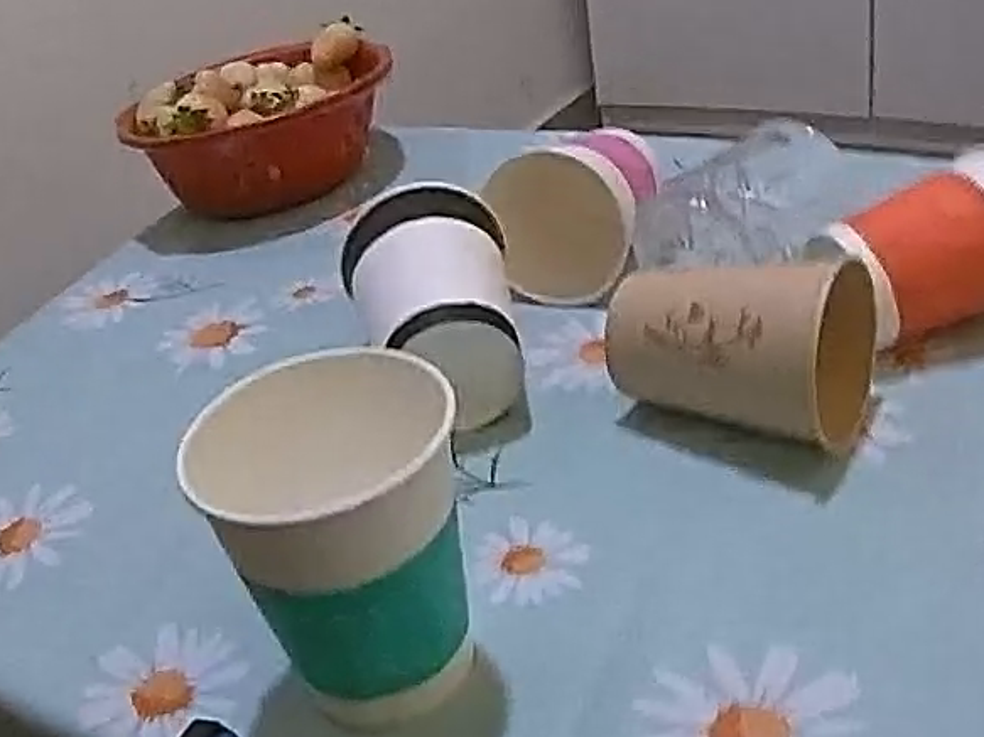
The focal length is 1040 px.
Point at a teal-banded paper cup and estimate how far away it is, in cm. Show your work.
Location: (314, 464)
Edges: (310, 357), (335, 717)
Apparent span = √((335 − 310)² + (717 − 357)²) = 361 px
Real span ≈ 10.4 cm
Depth = focal length × real span ÷ apparent span = 1040 × 10.4 ÷ 361 = 30.0 cm
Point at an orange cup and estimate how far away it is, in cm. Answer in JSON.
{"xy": [961, 243], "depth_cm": 40.0}
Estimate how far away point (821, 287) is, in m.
0.341
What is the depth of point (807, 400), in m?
0.344
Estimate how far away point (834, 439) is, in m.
0.372
